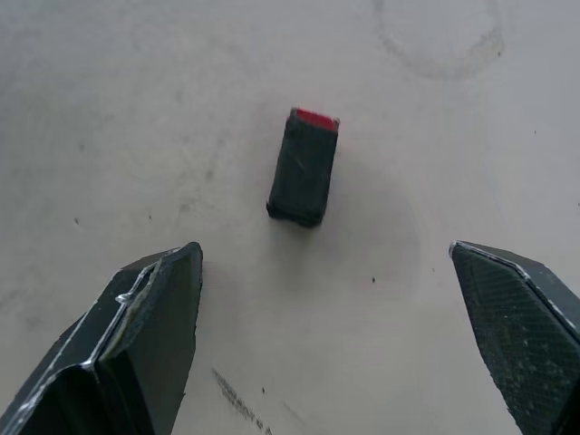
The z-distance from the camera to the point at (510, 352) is 74 millimetres.
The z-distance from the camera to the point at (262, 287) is 108 millimetres.
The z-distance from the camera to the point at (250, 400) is 102 millimetres.
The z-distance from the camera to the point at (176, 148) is 108 millimetres.
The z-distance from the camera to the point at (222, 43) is 116 millimetres.
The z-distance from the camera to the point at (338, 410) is 105 millimetres.
